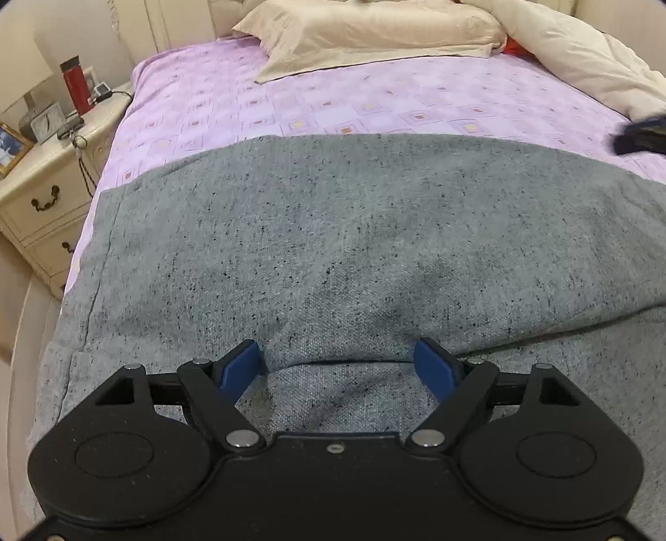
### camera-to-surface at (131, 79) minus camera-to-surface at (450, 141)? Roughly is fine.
41 centimeters.

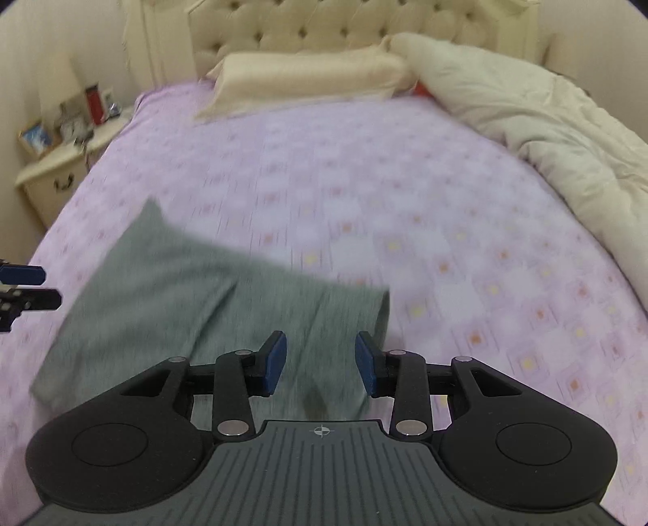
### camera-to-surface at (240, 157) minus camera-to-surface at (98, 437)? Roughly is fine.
43 centimeters.

